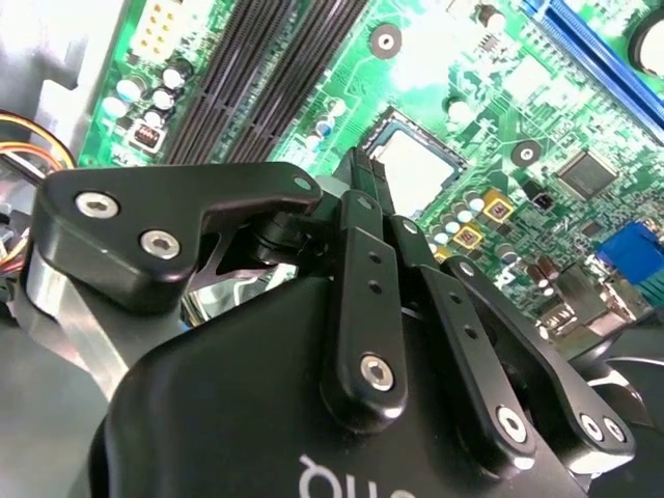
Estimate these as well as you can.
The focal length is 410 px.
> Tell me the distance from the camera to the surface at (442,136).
I'd estimate 16.7 cm.
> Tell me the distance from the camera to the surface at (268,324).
I'd estimate 7.3 cm.
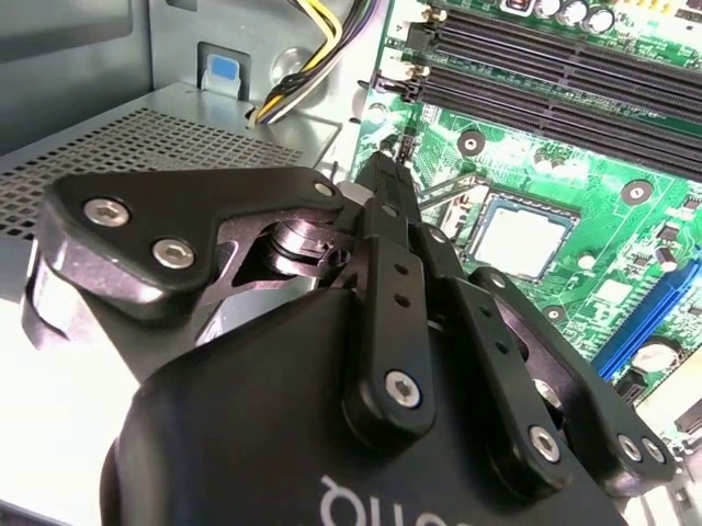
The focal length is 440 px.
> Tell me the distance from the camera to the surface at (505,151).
I'd estimate 19.1 cm.
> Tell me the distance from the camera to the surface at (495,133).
I'd estimate 18.7 cm.
